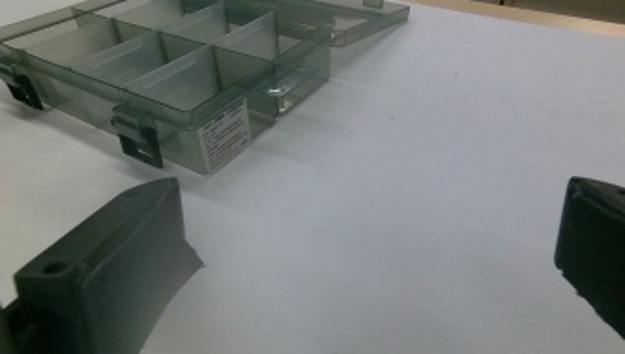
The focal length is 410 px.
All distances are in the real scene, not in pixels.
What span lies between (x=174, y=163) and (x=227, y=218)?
5.1cm

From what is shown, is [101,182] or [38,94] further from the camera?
[38,94]

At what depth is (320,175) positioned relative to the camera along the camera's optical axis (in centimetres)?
21.5

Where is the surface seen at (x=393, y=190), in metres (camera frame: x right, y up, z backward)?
(0.041, -0.007, -0.203)

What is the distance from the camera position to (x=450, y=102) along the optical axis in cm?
26.3

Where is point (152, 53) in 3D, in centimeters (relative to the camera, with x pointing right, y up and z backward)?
(-10.4, 8.1, -27.0)

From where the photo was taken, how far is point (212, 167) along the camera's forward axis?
215 millimetres

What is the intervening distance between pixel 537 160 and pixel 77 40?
298mm

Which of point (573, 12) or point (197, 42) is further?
point (573, 12)

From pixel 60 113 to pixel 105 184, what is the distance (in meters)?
0.091

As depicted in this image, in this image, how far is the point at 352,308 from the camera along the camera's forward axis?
0.156 metres

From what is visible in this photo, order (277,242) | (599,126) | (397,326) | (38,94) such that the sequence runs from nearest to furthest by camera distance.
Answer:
(397,326)
(277,242)
(599,126)
(38,94)

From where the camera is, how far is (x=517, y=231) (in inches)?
7.03

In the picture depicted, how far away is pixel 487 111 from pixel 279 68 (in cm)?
13.3

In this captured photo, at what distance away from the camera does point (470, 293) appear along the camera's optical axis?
0.516ft

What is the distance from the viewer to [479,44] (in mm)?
328

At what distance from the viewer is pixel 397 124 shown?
24.6 centimetres

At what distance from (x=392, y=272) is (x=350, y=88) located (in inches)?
5.99

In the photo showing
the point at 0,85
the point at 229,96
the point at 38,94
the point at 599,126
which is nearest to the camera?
the point at 229,96

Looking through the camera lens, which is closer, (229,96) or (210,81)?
(229,96)

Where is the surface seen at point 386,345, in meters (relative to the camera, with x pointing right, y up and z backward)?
(0.026, -0.060, -0.144)

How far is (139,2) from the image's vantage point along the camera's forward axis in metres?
0.348

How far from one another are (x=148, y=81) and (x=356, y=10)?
0.790 feet
